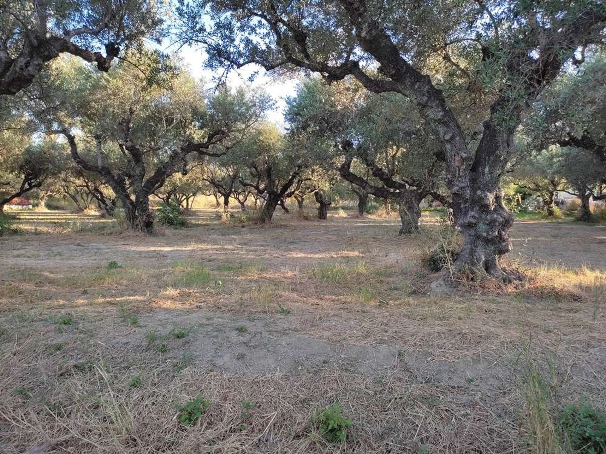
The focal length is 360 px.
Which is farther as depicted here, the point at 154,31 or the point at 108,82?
the point at 108,82

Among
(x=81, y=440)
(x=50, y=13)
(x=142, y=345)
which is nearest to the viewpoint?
(x=81, y=440)

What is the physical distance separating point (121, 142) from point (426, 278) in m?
12.8

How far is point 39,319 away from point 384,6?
5792mm

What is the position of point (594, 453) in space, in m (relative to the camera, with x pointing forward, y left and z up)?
(2.02, -1.62, -1.26)

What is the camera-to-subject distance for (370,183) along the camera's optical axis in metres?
20.3

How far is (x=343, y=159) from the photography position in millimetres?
15133

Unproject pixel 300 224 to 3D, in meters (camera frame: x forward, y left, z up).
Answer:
(22.11, 0.14, 0.14)

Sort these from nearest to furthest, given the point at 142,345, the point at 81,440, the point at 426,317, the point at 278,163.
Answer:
the point at 81,440, the point at 142,345, the point at 426,317, the point at 278,163

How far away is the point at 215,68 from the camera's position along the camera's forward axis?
6512mm

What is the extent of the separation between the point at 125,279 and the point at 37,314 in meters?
2.09

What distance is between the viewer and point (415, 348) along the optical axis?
129 inches

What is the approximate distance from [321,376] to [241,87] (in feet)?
52.9

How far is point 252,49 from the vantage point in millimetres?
6262

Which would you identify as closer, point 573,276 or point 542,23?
point 542,23

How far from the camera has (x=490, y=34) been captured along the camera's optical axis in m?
5.49

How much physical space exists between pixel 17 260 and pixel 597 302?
435 inches

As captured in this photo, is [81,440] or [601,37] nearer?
[81,440]

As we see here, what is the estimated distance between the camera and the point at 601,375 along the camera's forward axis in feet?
9.39

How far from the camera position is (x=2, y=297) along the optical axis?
189 inches

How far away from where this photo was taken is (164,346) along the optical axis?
10.8 ft

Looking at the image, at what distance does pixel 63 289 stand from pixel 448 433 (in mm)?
5422

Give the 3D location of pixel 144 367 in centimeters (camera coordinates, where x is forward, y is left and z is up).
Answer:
(297, 130, -115)
